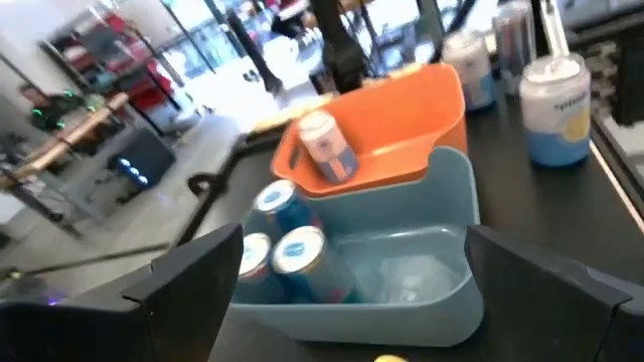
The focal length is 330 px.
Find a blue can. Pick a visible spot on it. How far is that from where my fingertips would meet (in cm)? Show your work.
Where the fingertips would meet: pixel (355, 241), depth ≈ 11.0 cm
Blue can: pixel (280, 204), depth ≈ 38.5 cm
Forward = object depth − fingertip depth = 38.5 − 11.0 = 27.5 cm
Right of the fingertips ≈ -6.3 cm
Down from the fingertips ≈ 0.5 cm
Total distance = √(forward² + right² + down²) = √(27.5² + (-6.3)² + 0.5²) = 28.2 cm
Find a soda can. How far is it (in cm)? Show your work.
Location: (332, 152)
Opposite edges: (312, 156), (343, 137)
Span in the image = √((343 − 312)² + (156 − 137)²) = 36 px
True span ≈ 6.0 cm
Depth = focal length × true span / span in the image = 330 × 6.0 / 36 = 55.0 cm
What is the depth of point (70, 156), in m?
3.394
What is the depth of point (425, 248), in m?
0.413
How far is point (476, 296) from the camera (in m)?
0.263
